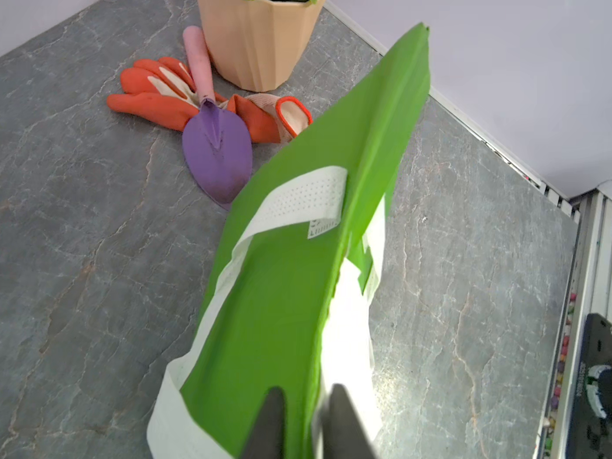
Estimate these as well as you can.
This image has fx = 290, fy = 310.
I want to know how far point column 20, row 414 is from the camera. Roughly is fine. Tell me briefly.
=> Around 22 cm.
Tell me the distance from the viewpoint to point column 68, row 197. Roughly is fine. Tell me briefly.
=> Roughly 27 cm from the viewpoint.
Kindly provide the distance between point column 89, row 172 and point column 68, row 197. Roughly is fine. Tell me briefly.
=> Around 3 cm.
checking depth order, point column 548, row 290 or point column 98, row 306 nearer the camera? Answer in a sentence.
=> It's point column 98, row 306.
